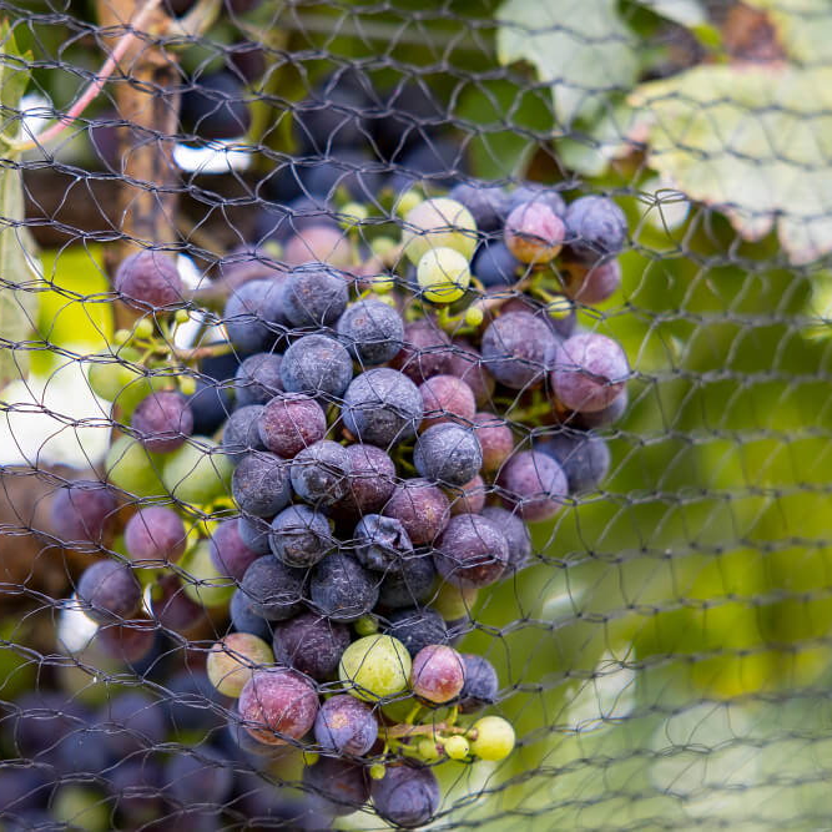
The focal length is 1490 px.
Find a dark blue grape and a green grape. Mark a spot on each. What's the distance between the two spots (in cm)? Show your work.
Dark blue grape: pixel (382, 407), depth ≈ 25.9 cm
Green grape: pixel (439, 228), depth ≈ 28.5 cm
Offset across the image ≈ 3.6 cm
Depth offset = 28.5 - 25.9 = 2.6 cm
Total distance = sqrt(offset across the image^2 + depth offset^2) = sqrt(3.6^2 + 2.6^2) = 4.4 cm
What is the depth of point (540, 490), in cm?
28.1
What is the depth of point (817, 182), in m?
0.36
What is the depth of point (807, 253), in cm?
35.5
